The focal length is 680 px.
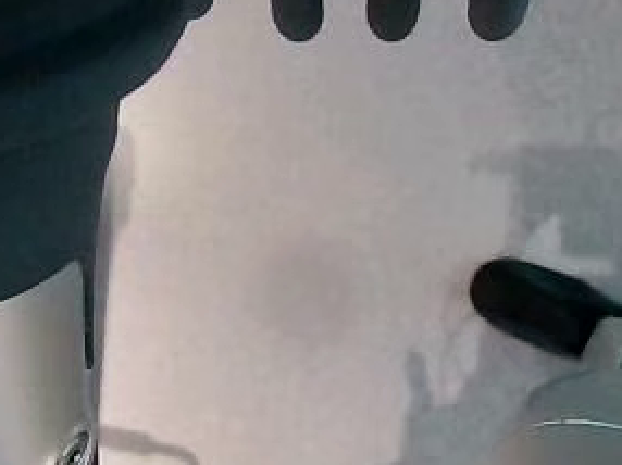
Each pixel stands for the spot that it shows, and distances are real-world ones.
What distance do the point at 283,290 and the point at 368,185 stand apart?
0.143 meters

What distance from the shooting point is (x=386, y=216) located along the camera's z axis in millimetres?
697

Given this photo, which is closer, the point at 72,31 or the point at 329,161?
the point at 72,31

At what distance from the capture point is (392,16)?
0.648ft

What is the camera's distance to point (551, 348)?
621 mm

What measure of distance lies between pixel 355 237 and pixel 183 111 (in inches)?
9.68

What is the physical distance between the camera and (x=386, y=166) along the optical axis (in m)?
0.696

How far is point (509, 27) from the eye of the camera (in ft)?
0.623

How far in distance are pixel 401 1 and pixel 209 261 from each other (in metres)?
0.596

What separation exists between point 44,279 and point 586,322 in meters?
0.578

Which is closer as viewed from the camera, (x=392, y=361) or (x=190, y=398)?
(x=392, y=361)

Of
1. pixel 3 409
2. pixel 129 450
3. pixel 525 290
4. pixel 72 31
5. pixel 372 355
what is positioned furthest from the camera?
pixel 129 450

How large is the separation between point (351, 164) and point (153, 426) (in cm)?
36.7

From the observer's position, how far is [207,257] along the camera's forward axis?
0.764m

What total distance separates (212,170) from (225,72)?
0.361 feet

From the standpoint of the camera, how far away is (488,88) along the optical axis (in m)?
0.657

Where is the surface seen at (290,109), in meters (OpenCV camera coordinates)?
(-0.022, -0.133, 0.730)

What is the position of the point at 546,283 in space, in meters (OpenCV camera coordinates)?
(0.214, 0.045, 0.629)

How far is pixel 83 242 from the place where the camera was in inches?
3.70

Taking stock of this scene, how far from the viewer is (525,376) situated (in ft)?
2.139

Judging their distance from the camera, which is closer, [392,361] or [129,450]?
[392,361]

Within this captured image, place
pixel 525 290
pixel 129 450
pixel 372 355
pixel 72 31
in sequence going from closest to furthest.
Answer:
1. pixel 72 31
2. pixel 525 290
3. pixel 372 355
4. pixel 129 450

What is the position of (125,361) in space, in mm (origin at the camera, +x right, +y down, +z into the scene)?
(-210, 145, 799)
